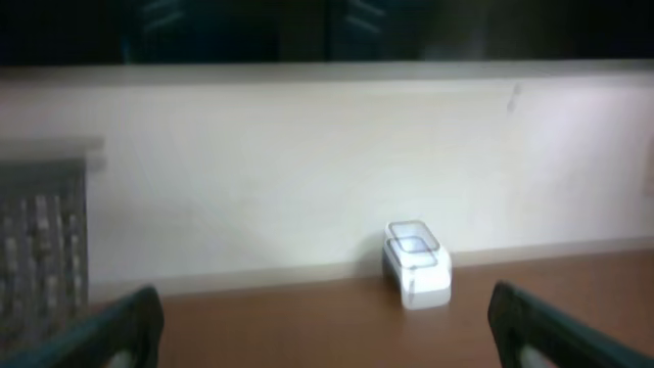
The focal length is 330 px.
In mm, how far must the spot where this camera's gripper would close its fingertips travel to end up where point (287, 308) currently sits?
454

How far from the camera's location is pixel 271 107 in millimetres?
587

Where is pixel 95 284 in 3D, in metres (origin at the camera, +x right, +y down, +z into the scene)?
(-0.428, 0.184, 0.604)

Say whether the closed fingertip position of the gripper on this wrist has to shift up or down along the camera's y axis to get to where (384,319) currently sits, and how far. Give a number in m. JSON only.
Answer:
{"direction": "down", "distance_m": 0.163}

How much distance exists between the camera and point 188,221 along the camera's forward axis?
0.609 meters

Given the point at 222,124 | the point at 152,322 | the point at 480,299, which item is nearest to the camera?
the point at 152,322

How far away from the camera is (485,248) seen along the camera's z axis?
714mm

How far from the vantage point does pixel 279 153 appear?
0.606m

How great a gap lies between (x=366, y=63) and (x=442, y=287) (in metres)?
0.410

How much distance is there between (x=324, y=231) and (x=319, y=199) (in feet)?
0.214

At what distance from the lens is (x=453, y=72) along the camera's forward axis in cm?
62.1

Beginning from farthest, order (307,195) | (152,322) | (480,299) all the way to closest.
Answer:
1. (307,195)
2. (480,299)
3. (152,322)

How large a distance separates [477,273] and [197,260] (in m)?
0.524

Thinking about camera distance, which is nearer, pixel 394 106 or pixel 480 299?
pixel 480 299

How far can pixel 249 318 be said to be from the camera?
49.0cm

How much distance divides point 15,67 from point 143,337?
66.0 centimetres

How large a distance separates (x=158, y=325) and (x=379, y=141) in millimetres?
567

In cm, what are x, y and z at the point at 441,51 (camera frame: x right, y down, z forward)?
(21.0, -24.6, 61.1)

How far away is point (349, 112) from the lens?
609mm

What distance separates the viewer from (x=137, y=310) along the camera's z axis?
83 millimetres

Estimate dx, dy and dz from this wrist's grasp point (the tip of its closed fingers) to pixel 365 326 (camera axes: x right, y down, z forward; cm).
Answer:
(5.3, 16.7, 37.2)

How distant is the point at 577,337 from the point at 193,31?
620 millimetres

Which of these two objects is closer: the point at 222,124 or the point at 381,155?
the point at 222,124

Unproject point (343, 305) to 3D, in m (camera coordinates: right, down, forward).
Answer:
(0.024, 0.190, 0.522)

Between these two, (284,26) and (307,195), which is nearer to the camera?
(284,26)

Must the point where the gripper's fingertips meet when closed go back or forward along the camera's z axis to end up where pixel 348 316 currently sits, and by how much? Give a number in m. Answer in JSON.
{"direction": "forward", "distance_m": 0.397}

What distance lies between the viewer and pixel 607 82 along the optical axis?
26.39 inches
